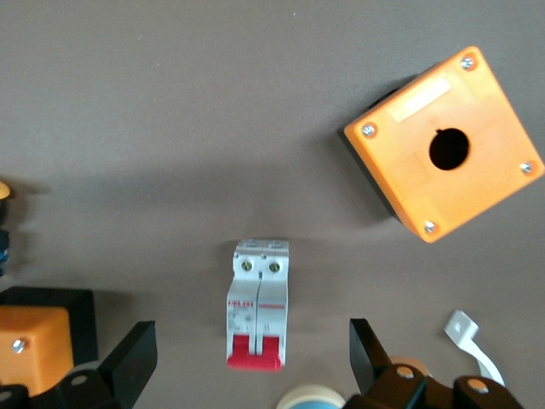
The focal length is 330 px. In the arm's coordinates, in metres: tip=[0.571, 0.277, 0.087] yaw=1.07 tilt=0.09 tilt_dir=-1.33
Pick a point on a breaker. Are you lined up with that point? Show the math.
Breaker: pixel (258, 291)
Where the gripper would land: (258, 299)
Gap right in the picture ≈ 0.000 m
Gap up in the picture ≈ 0.001 m
Picture right, in the arm's axes = (cos(yaw), sin(yaw)) = (cos(1.07), sin(1.07)) = (0.480, 0.877)
Picture up, in the arm's axes = (-sin(yaw), cos(yaw)) = (-0.877, 0.480)
Move = gap right · picture right + gap up · picture up = 0.000 · (0.480, 0.877) + 0.001 · (-0.877, 0.480) = (-0.001, 0.000) m
Target = tip + move = (0.571, 0.277) + (-0.001, 0.000) = (0.570, 0.277) m
Distance to move = √((-0.001)² + 0.000²) = 0.001 m
Lined up (within 0.02 m)? 0.001 < 0.02, so yes
